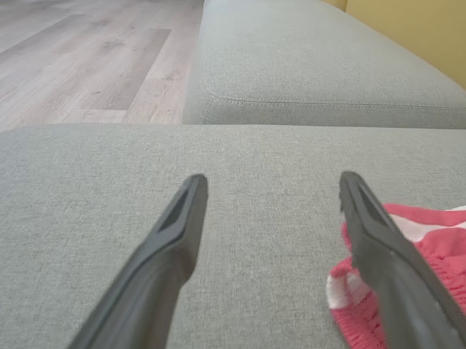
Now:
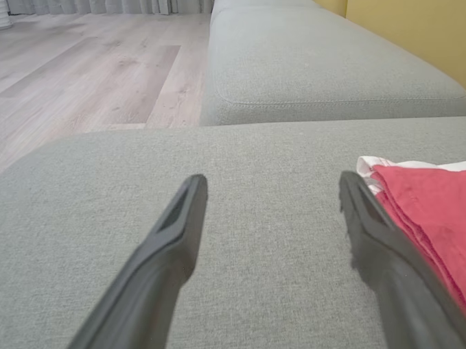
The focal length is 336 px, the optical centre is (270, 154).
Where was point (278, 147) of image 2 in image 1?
[269, 159]
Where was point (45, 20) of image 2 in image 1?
out of view
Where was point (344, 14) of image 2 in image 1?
[344, 8]
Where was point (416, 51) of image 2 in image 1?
[419, 53]
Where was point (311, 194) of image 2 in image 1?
[306, 226]
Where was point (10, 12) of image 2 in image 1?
out of view
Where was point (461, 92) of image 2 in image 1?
out of view
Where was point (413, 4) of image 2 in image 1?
[419, 2]
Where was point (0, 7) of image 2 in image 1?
out of view
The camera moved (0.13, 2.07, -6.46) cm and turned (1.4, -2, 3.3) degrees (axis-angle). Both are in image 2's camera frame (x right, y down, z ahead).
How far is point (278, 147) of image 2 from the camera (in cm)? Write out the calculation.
Match in image 1: (269, 159)
Lens distortion: small
Without the rotation = (269, 159) rotated by (-1.4, 2, -3.3) degrees = (281, 167)
Disparity in y = 167 − 147 = 20 px
Pixels from centre = 167 − 154 = 13 px
Depth = (focal length × move down − pixels from centre × move ahead) / disparity = (336 × 2.07 − 13 × (-6.46)) / 20 = (695.52 − (-83.98)) / 20 = 779.5 / 20 = 39.0 cm
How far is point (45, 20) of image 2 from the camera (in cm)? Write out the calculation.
Match in image 1: out of view, so can't triangulate
Estimated depth ≈ 308.6 cm
